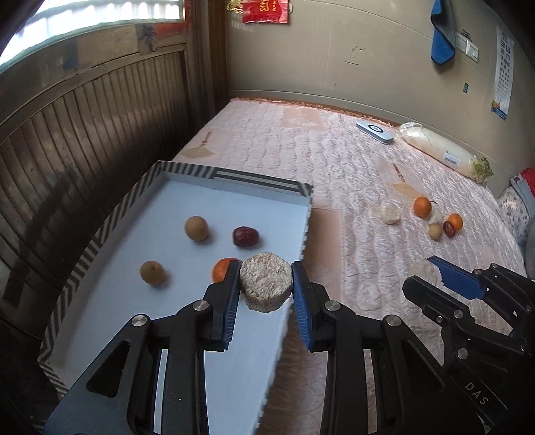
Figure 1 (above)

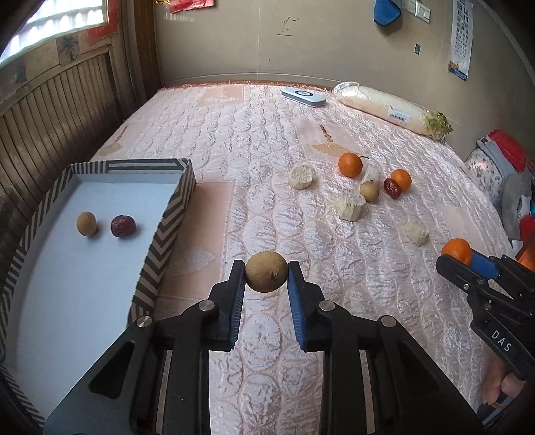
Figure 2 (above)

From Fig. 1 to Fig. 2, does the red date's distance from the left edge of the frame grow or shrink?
shrink
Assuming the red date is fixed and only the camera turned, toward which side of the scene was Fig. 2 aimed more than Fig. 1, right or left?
right
